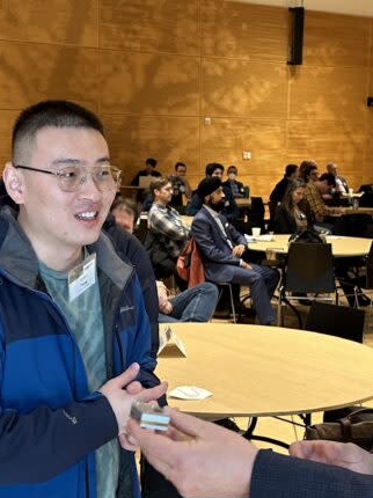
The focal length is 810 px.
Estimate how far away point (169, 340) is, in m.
3.562
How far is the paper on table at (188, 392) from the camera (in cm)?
296.5
